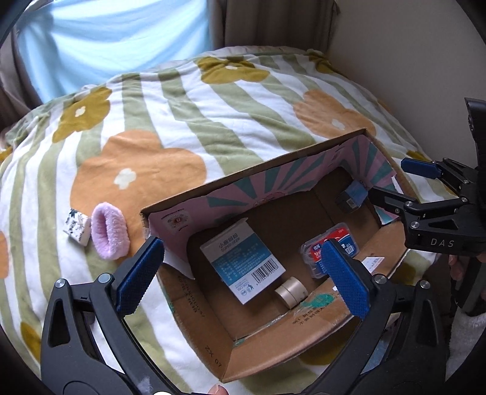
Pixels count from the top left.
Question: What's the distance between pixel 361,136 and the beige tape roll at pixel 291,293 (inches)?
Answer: roughly 9.4 in

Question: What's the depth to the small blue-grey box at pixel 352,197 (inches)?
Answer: roughly 9.5 in

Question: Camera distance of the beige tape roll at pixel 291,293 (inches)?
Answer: roughly 7.4 in

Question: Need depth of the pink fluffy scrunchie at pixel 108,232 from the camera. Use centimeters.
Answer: roughly 19.4 cm

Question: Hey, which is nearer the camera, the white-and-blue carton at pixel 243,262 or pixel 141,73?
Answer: the white-and-blue carton at pixel 243,262

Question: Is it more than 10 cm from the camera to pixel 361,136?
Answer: yes

